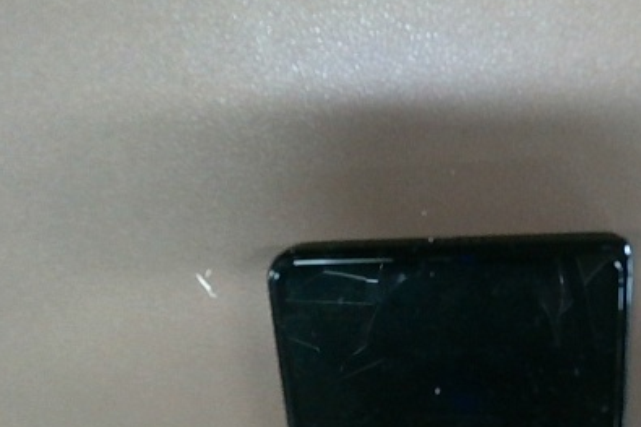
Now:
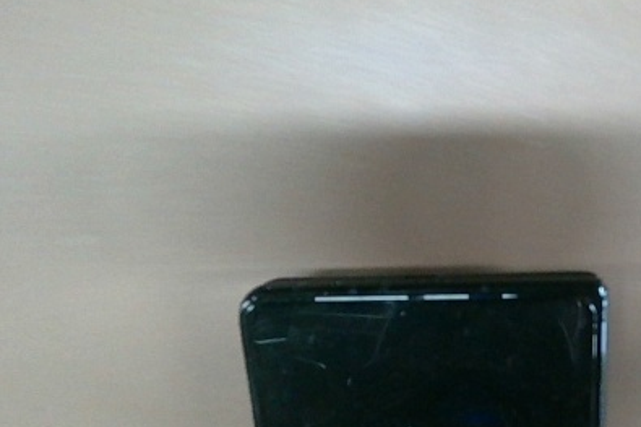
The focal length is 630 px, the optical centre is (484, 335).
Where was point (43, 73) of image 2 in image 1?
out of view
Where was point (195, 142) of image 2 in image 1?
[4, 87]
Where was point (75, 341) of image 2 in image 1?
out of view
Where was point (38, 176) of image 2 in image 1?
out of view
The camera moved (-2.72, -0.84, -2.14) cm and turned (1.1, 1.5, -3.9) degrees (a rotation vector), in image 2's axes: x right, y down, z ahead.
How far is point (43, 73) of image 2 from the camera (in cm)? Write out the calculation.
In image 1: out of view, so can't triangulate
Depth ≈ 13.5 cm
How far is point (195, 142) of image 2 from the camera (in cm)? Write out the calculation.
In image 1: (4, 87)
Lens distortion: small
With the camera's turn undone = (4, 87) rotated by (-1.1, -1.5, 3.9) degrees = (-1, 63)
Shift in x = -1 - 195 = -196 px
Pixels from centre = -1 - 484 = -485 px
Depth = (focal length * move right - pixels from centre * move ahead) / shift = (630 * (-2.72) - (-485) * (-2.14)) / (-196) = (-1713.6 - 1037.9) / (-196) = -2751.5 / (-196) = 14.0 cm
